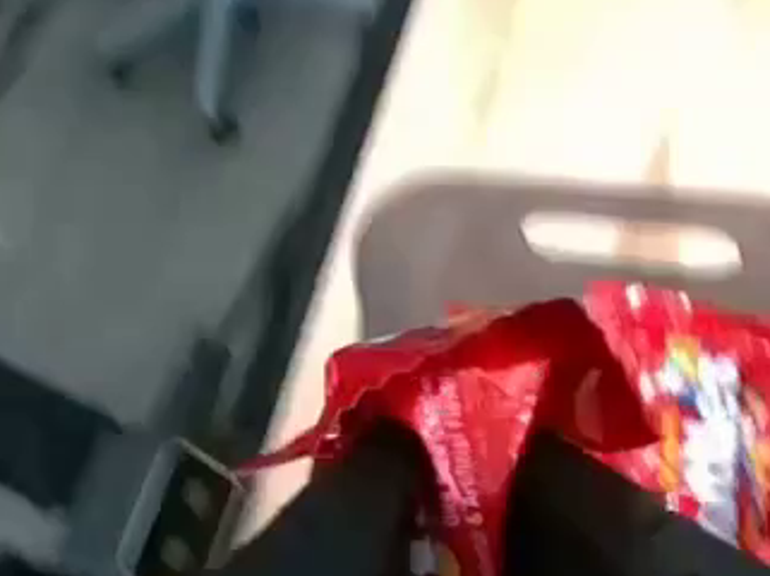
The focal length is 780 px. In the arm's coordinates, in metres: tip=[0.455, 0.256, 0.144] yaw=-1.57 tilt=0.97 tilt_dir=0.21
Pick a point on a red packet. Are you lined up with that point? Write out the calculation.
Red packet: pixel (471, 397)
Spot straight below the gripper: (461, 442)
Error right in the image: about 0.004 m
Error up in the image: about -0.001 m
Image right, in the arm's axes = (cos(yaw), sin(yaw)) = (cos(-1.57), sin(-1.57)) = (0.001, -1.000)
Image up, in the arm's axes = (-sin(yaw), cos(yaw)) = (1.000, 0.001)
Move = error right * image right + error up * image up = 0.004 * (0.001, -1.000) + (-0.001) * (1.000, 0.001) = (-0.001, -0.004) m
Target = tip + move = (0.455, 0.256) + (-0.001, -0.004) = (0.454, 0.252) m
Length of the move = sqrt((-0.001)^2 + (-0.004)^2) = 0.004 m
Lined up (within 0.02 m)? 0.004 < 0.02, so yes
